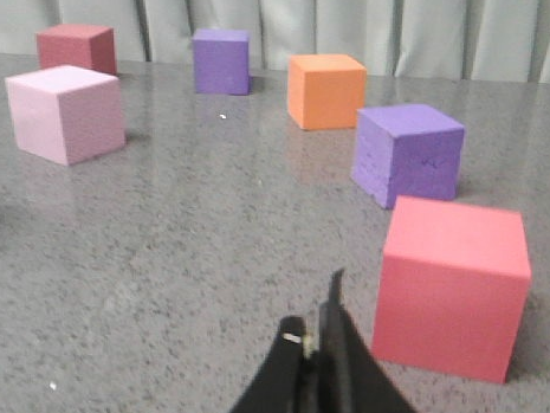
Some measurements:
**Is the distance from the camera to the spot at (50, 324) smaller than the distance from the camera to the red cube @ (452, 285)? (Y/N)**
N

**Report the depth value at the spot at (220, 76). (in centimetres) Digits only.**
64.2

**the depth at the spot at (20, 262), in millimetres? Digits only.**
346

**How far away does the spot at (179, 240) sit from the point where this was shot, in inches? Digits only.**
14.6

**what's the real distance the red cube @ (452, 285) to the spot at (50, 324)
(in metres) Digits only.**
0.194

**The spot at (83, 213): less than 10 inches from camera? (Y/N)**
N

